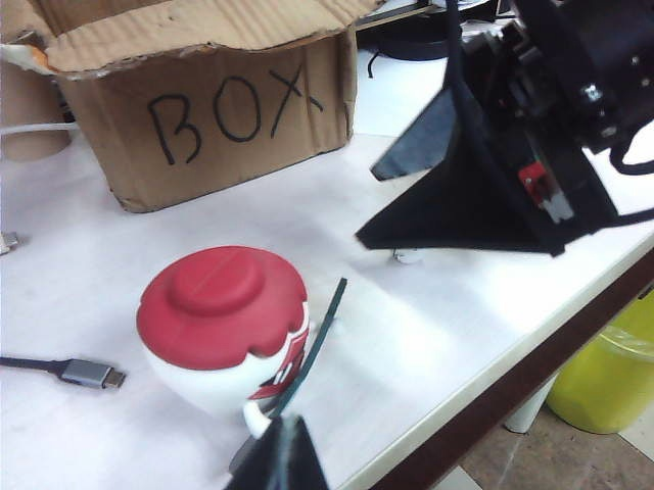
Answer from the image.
Determine the lateral and vertical displacement of the end effector required to align it with the paper box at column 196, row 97 in the gripper's own frame.
(A) 8 cm to the right; 2 cm up
(B) 8 cm to the left; 2 cm up
Answer:
B
How far does the hand need to go straight ahead to be even with the paper box?
(A) 13 cm
(B) 7 cm
(C) 25 cm
(D) 3 cm
Answer:
C
